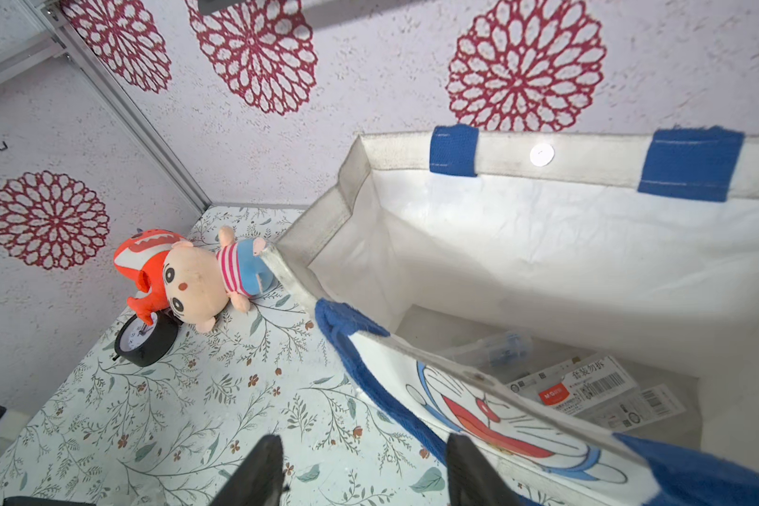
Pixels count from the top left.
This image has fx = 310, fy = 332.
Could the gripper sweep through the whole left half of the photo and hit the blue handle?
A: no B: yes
A
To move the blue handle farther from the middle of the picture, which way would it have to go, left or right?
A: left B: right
B
